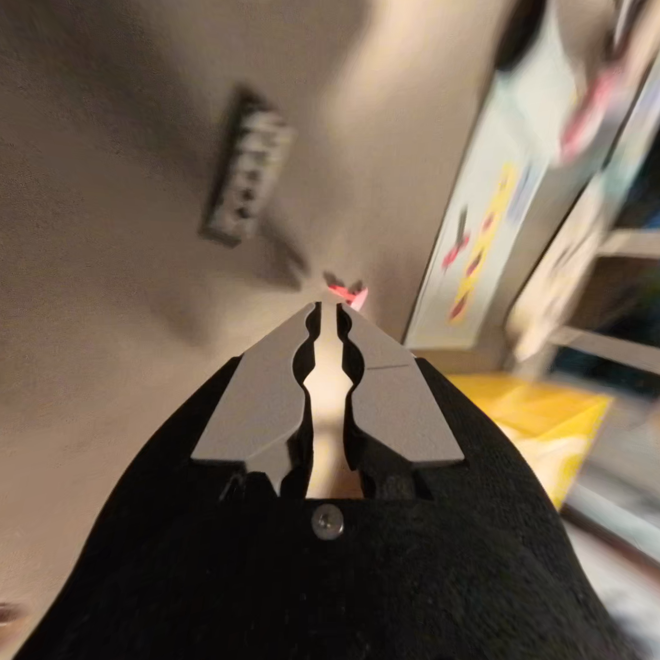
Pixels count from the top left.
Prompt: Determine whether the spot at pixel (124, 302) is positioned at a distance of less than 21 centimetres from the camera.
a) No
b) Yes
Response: b

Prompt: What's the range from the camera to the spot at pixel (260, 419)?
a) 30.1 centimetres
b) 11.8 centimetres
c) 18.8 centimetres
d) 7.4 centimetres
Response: d

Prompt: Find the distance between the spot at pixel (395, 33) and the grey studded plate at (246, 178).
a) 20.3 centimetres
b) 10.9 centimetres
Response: b

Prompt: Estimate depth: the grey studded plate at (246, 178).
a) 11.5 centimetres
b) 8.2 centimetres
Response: a

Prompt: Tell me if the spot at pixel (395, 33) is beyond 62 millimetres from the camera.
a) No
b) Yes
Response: b

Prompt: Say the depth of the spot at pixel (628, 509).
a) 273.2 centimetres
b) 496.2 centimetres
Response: a

